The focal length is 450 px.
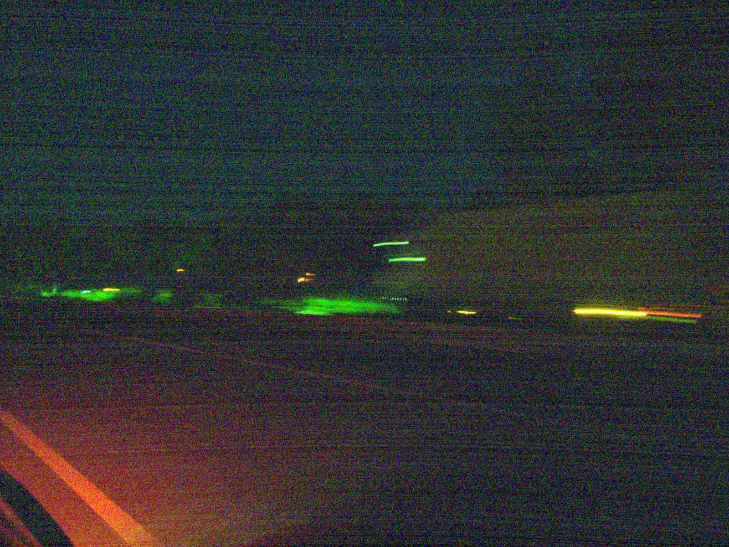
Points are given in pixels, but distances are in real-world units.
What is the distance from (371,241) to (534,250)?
5442cm

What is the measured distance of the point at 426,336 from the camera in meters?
6.96

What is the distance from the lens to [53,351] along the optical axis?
10.1 m

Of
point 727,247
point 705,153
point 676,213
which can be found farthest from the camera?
point 705,153

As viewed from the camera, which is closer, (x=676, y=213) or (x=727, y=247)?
(x=727, y=247)

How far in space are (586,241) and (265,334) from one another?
907 cm

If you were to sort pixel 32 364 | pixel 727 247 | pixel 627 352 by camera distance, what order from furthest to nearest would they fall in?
pixel 727 247, pixel 32 364, pixel 627 352

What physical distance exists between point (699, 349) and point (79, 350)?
11.1 metres

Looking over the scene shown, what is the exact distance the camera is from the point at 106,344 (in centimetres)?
1088

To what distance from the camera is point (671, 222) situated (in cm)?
1116

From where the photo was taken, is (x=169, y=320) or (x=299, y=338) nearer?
(x=299, y=338)

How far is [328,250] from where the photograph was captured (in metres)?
70.6

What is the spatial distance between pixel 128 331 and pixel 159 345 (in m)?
4.12

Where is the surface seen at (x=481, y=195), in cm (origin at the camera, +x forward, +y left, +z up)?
(6013, -1567, 1016)

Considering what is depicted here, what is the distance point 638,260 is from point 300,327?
896 cm

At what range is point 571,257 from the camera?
507 inches

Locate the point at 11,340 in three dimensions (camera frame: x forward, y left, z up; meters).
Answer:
(12.30, 9.26, -1.71)

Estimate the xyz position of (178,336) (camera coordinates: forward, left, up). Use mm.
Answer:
(11981, 4818, -1593)

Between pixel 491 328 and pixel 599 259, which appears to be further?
pixel 599 259

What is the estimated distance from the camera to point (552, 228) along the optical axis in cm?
1324

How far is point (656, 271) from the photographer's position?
37.3ft

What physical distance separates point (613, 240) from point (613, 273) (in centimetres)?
88

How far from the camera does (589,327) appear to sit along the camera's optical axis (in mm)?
5337
